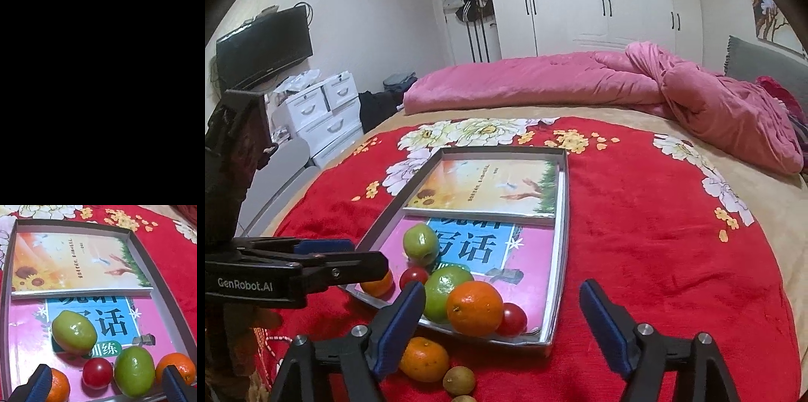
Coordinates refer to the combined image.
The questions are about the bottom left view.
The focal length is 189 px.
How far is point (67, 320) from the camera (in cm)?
18.4
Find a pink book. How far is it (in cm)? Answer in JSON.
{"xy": [33, 322], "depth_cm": 20.6}
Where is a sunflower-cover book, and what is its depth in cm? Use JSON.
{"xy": [79, 267], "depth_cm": 26.8}
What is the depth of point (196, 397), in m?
0.082
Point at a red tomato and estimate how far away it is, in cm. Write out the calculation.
Position in the image: (97, 373)
Edge pixels: (82, 372), (113, 375)
Size in the image = sqrt((113 - 82)^2 + (375 - 372)^2) = 31 px
Real size: about 3.0 cm
Depth = focal length * real size / size in the image = 189 * 3.0 / 31 = 18.3 cm
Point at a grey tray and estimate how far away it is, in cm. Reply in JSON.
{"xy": [177, 316], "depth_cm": 25.8}
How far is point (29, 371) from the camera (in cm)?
17.5
